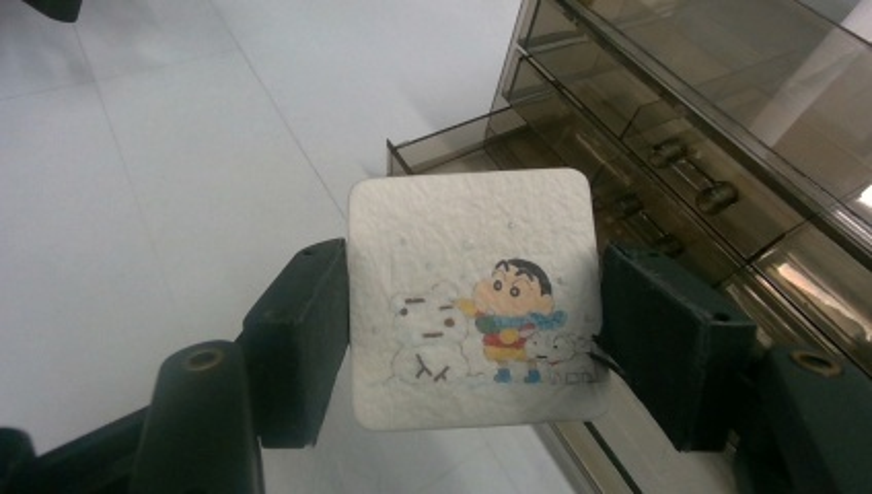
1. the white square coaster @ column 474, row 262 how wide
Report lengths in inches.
2.0 inches
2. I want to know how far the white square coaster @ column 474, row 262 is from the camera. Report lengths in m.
0.092 meters
